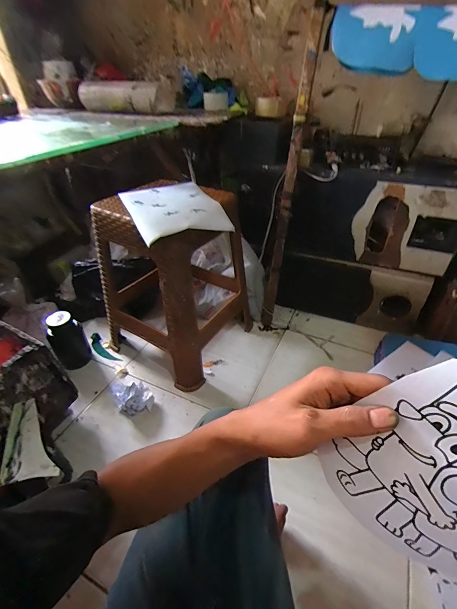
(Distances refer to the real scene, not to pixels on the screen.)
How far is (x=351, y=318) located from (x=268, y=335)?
301 mm

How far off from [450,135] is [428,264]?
0.397 m

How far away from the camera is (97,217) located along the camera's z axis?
74.6 cm

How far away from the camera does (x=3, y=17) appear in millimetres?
934

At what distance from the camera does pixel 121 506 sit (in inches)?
13.58

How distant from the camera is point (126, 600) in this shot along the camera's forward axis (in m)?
0.396

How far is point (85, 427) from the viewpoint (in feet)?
2.612

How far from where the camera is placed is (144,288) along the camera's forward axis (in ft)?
3.422

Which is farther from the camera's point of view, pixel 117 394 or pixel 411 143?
pixel 411 143

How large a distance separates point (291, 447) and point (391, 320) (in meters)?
0.915

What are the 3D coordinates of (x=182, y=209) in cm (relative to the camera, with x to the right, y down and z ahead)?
(-10.7, -22.2, 71.3)

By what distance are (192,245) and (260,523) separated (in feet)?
1.742

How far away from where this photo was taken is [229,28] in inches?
38.93

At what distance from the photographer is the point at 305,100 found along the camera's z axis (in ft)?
2.514

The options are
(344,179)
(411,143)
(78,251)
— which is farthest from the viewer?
(78,251)

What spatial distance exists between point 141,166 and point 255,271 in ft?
2.393

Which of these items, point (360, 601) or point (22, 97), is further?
point (22, 97)

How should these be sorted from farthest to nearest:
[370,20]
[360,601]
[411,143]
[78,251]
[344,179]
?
[78,251], [411,143], [344,179], [370,20], [360,601]

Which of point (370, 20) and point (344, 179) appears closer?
point (370, 20)

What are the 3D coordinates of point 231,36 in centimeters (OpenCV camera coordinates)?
(1.0, -87.5, 99.9)

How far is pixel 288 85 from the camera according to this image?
3.291 ft

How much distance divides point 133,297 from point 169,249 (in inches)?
16.76

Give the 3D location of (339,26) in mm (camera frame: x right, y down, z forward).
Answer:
(249, -627, 690)
